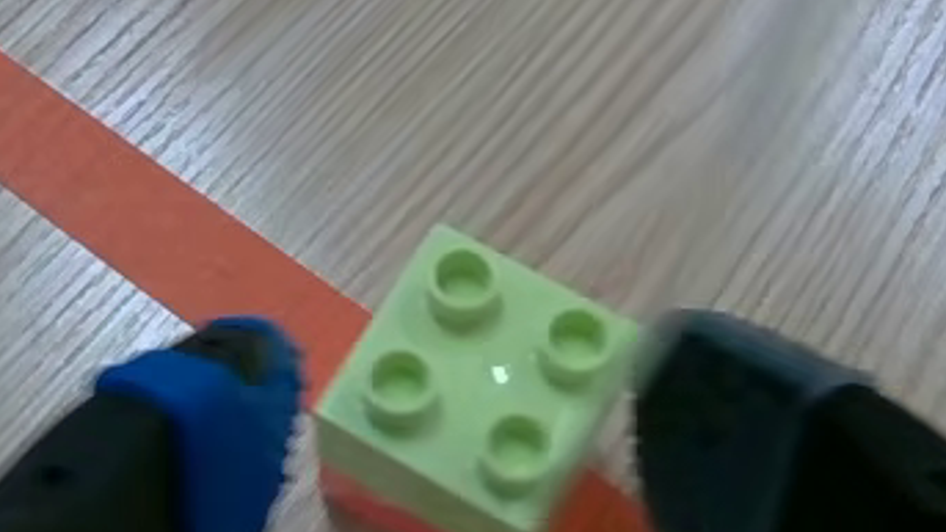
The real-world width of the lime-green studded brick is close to 0.032m.
